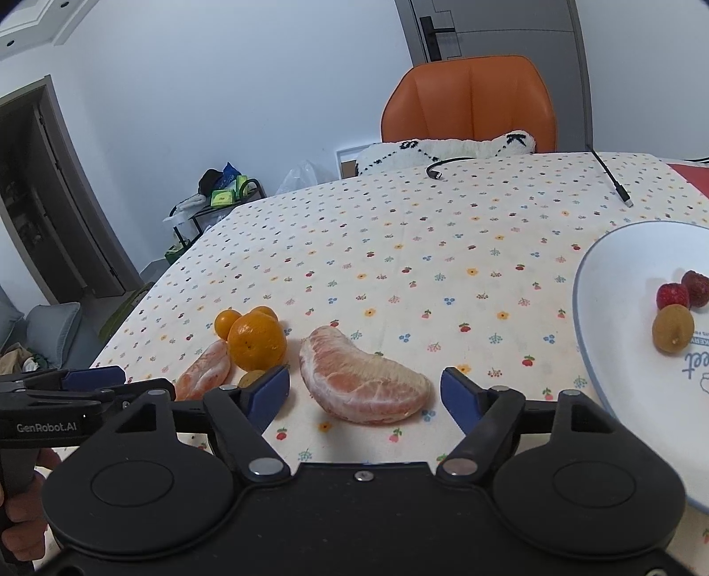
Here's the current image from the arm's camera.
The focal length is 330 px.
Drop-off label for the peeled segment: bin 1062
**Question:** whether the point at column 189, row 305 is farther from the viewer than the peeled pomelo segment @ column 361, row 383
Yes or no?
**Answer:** Yes

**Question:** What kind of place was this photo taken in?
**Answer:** It is an indoor room with pale walls and a table covered by a patterned cloth.

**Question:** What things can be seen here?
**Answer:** Peeled citrus segments, small orange fruits, a plate with small fruits, black cables, a chair, doors, a gripper and part of a hand.

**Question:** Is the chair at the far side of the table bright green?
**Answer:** No, it's orange-brown.

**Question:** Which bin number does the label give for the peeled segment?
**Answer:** The label gives bin 1062 for the peeled segment.

